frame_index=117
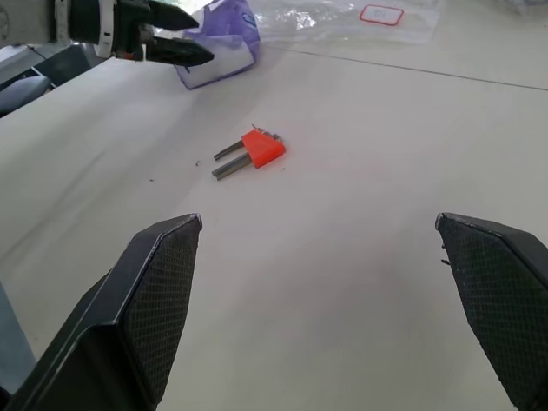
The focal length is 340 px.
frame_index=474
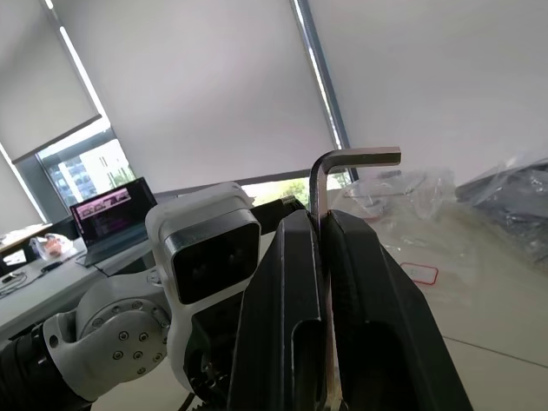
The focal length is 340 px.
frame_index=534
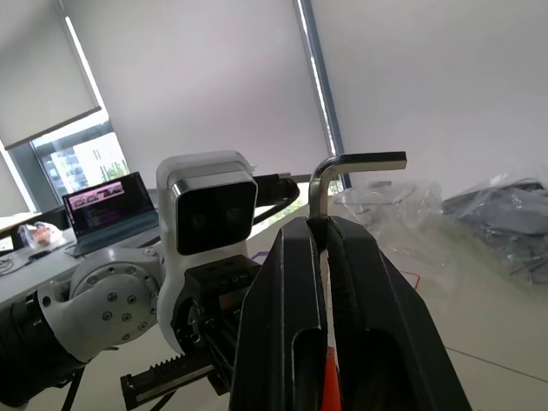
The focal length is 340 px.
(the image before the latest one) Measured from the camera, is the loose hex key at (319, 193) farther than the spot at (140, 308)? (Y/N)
N
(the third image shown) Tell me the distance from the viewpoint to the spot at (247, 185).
174 millimetres
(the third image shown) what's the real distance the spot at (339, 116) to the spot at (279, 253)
945 millimetres
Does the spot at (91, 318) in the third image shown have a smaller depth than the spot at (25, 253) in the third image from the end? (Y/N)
Y
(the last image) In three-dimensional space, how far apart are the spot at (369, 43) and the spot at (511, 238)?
585 millimetres
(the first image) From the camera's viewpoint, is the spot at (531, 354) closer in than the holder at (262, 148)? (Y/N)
Y
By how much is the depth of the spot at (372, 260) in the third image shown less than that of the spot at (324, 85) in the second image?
857 millimetres
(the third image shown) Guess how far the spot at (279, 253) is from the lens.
76 millimetres
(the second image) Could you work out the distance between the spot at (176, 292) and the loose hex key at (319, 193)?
95 millimetres
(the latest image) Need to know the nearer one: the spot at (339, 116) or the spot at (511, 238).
the spot at (511, 238)
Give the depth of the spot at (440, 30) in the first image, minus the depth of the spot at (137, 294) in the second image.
152 millimetres
